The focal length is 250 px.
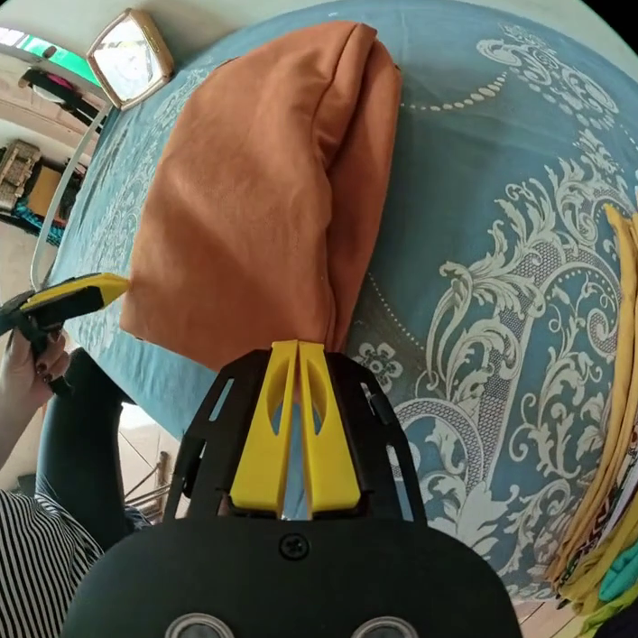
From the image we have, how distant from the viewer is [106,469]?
0.316 meters

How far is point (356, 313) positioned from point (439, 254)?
0.080 meters

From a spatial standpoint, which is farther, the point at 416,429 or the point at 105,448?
the point at 105,448

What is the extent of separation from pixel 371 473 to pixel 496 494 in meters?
0.158

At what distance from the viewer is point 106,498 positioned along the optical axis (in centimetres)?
27.8

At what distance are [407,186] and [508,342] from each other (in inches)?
5.94

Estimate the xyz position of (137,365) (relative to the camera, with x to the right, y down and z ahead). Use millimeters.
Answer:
(-253, 58, 291)

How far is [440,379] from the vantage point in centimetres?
16.8

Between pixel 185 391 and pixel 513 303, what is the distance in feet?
1.049

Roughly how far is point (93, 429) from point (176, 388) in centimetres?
30.1

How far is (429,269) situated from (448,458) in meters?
0.140

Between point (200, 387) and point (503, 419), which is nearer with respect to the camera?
point (503, 419)

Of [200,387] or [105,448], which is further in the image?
[105,448]

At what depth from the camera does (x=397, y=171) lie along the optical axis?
0.686 feet

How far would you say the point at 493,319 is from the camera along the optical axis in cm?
16.3

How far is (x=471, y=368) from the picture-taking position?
16.2 cm

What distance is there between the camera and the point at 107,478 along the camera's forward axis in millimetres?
307

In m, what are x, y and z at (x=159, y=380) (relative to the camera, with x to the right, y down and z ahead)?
(-0.199, 0.072, 0.268)

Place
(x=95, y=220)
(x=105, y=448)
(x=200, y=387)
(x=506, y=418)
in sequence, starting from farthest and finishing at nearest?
(x=95, y=220), (x=105, y=448), (x=200, y=387), (x=506, y=418)

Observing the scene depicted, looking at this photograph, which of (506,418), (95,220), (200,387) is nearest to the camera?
(506,418)

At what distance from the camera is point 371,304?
198mm

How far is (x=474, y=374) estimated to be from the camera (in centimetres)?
16.0

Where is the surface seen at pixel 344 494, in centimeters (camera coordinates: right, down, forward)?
(0.8, 4.6, 5.6)
